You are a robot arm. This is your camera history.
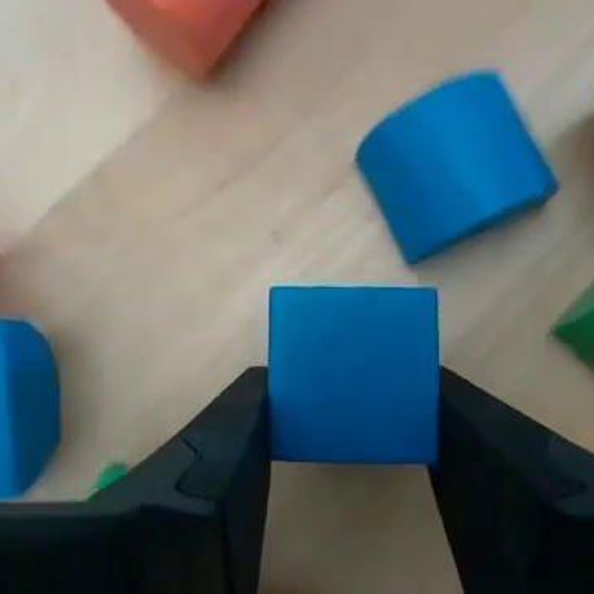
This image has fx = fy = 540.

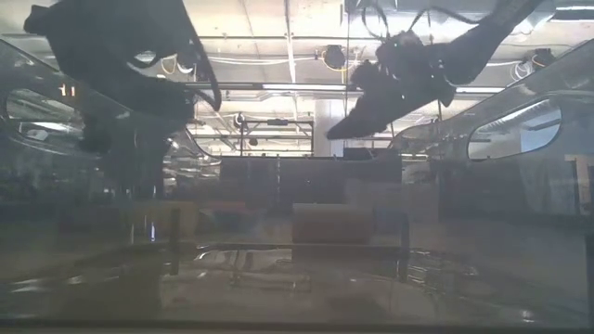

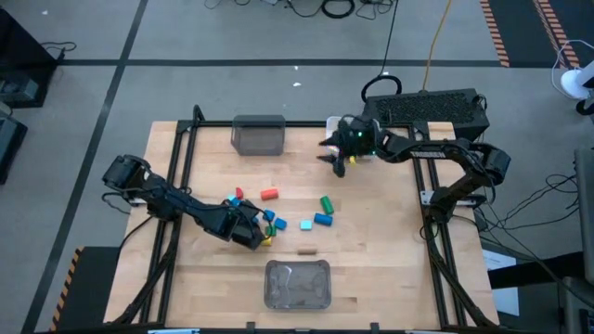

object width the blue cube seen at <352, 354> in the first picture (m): 0.03
